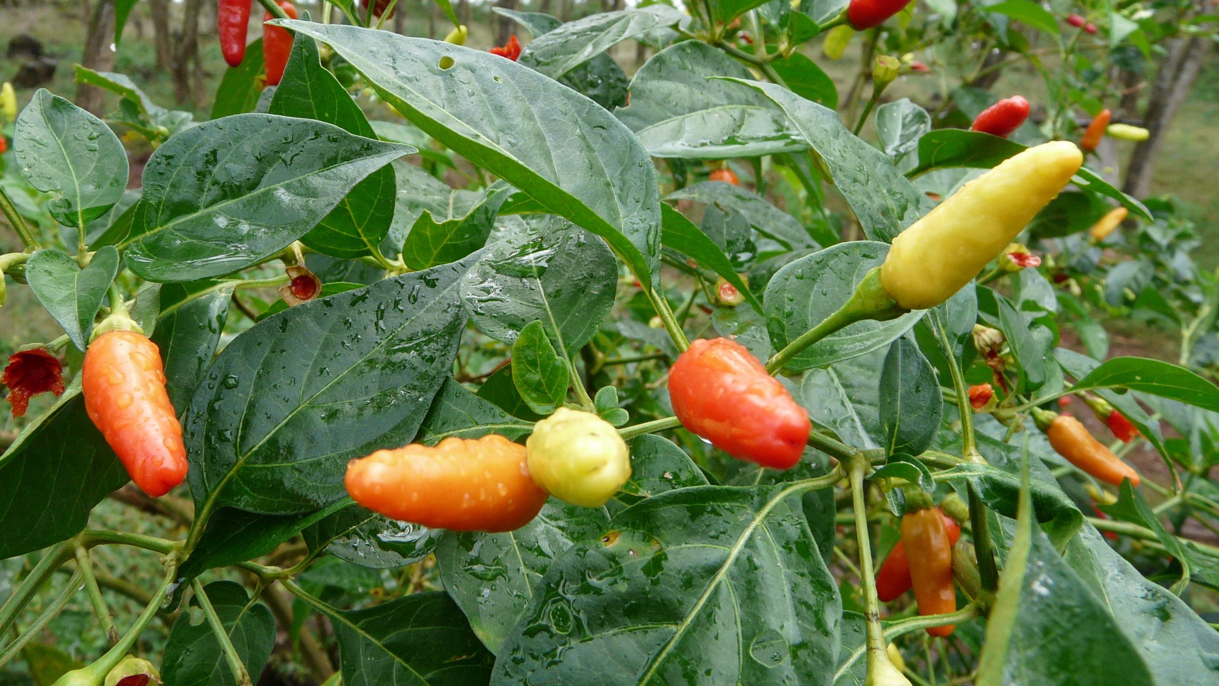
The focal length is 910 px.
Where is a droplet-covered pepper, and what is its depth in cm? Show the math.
Position in the image: (974, 226)
Edges: (889, 294), (1074, 146)
Span in the image = sqrt((1074 - 889)^2 + (294 - 146)^2) = 237 px
Real span: about 3.5 cm
Depth = focal length * real span / span in the image = 910 * 3.5 / 237 = 13.4 cm
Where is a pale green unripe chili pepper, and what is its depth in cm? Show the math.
Position in the image: (578, 458)
Edges: (532, 432), (623, 483)
Span in the image = sqrt((623 - 532)^2 + (483 - 432)^2) = 104 px
Real span: about 1.5 cm
Depth = focal length * real span / span in the image = 910 * 1.5 / 104 = 13.1 cm
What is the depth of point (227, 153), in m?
0.171
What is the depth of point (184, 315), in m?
0.201
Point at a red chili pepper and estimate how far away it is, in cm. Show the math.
Position in the image: (135, 408)
Edges: (106, 332), (165, 492)
Span in the image = sqrt((165 - 106)^2 + (492 - 332)^2) = 171 px
Real span: about 2.7 cm
Depth = focal length * real span / span in the image = 910 * 2.7 / 171 = 14.4 cm
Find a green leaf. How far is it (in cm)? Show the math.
Position in the image: (518, 130)
Edges: (286, 22), (659, 218)
Span in the image = sqrt((659 - 286)^2 + (218 - 22)^2) = 421 px
Real span: about 7.7 cm
Depth = focal length * real span / span in the image = 910 * 7.7 / 421 = 16.6 cm
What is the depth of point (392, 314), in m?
0.171
